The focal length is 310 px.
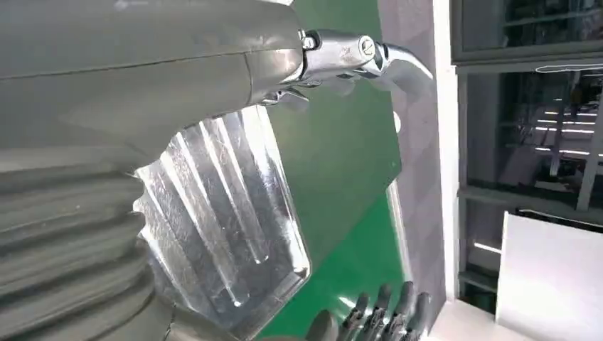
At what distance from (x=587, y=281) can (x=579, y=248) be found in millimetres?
221

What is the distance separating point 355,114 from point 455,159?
2.046 metres

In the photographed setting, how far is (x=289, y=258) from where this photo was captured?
0.374 metres

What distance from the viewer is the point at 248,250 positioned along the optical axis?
33.2cm

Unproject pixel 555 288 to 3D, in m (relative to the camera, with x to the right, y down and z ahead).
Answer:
(1.604, 0.753, 1.939)

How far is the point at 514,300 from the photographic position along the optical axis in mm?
2131

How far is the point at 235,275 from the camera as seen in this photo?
0.323 meters

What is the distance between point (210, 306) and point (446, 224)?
2.531m

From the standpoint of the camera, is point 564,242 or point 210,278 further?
point 564,242

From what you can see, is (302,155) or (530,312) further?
(530,312)

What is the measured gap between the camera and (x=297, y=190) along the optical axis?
18.10 inches

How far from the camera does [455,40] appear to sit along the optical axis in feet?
6.824

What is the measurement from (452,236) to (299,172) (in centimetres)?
243.8

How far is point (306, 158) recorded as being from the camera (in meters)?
0.463

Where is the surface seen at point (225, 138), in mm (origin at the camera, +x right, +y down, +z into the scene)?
(-79, -32, 296)

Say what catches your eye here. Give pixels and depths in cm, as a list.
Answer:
- ribbed pan (228,214): 30.9 cm

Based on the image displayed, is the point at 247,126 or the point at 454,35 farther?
the point at 454,35

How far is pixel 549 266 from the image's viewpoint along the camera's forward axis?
1923mm
